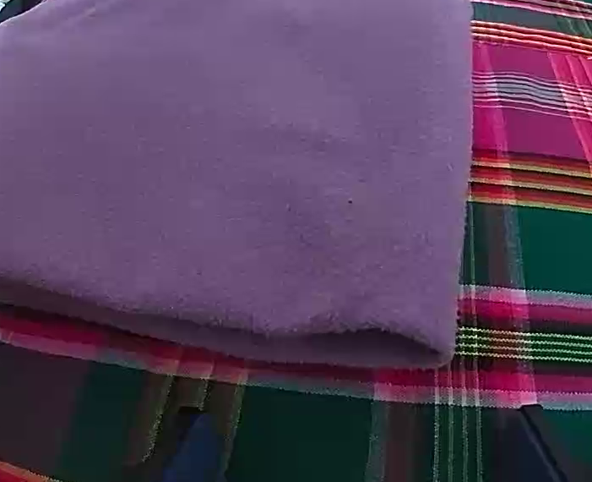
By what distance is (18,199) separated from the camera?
14.3 cm

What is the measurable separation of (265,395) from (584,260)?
0.113 m

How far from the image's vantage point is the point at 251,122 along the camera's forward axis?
15.3 centimetres

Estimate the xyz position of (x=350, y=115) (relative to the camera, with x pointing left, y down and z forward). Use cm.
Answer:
(-1.6, -3.8, 15.4)

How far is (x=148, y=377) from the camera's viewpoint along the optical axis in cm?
14.2

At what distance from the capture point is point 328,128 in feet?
0.495

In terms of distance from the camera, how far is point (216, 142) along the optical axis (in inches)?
5.86

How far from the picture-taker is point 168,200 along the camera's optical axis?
13.9 cm

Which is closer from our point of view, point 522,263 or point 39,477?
point 39,477

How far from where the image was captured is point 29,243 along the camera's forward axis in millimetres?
135

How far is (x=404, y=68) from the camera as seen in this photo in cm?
16.8

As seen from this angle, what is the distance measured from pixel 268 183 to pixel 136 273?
0.042 metres

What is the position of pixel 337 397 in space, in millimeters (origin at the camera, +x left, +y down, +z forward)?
(-11, 41, 133)

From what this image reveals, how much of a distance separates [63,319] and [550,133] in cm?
20.5

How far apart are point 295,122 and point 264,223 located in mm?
38

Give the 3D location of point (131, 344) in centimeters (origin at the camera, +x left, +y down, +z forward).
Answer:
(5.1, 3.1, 15.0)

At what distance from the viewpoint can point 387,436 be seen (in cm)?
12.4

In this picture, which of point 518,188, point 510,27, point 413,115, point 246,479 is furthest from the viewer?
point 510,27

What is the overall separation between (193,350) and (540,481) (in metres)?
0.100

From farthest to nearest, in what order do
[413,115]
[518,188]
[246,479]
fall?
[518,188] > [413,115] > [246,479]

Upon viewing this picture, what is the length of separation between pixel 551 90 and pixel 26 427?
0.854 feet

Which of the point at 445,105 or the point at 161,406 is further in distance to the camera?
the point at 445,105

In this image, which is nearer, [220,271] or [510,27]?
[220,271]
